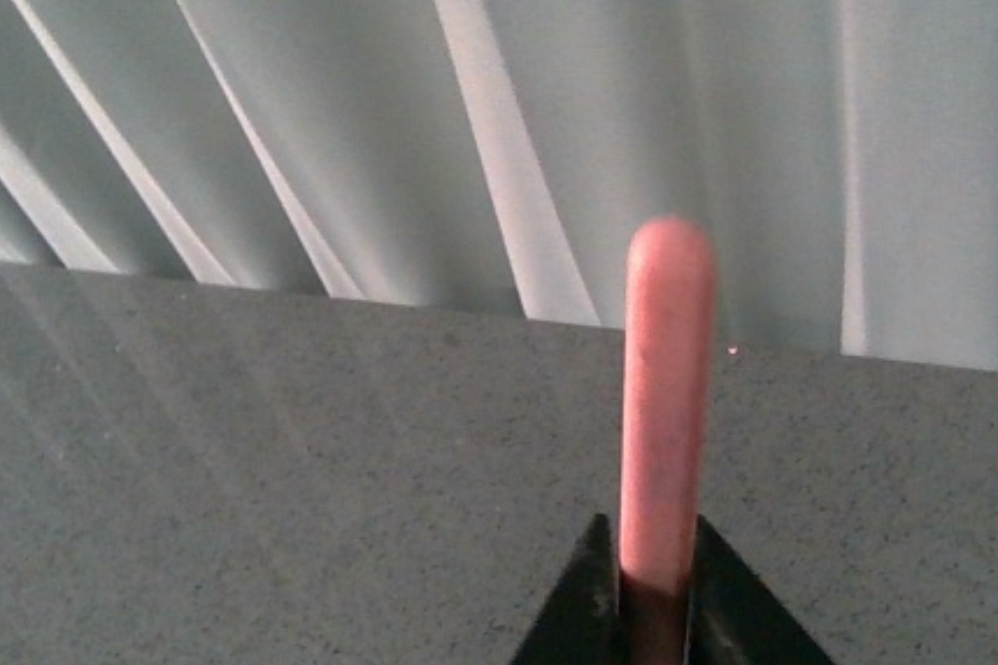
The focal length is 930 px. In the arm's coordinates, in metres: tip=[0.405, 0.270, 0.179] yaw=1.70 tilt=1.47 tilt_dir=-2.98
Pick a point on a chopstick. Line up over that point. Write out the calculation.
Chopstick: at (661, 387)
Spot straight below the gripper: below the picture
Gap right in the picture ≈ 0.010 m
Gap up in the picture ≈ -0.004 m
Picture right, in the arm's axes = (cos(yaw), sin(yaw)) = (cos(1.70), sin(1.70)) = (-0.129, 0.992)
Picture up, in the arm's axes = (-sin(yaw), cos(yaw)) = (-0.992, -0.129)
Move = gap right × picture right + gap up × picture up = 0.010 × (-0.129, 0.992) + (-0.004) × (-0.992, -0.129) = (0.003, 0.010) m
Target = tip + move = (0.405, 0.270) + (0.003, 0.010) = (0.408, 0.280) m
Distance to move = √(0.003² + 0.010²) = 0.010 m
Lined up to begin with (within 0.02 m)? 0.010 < 0.02, so yes
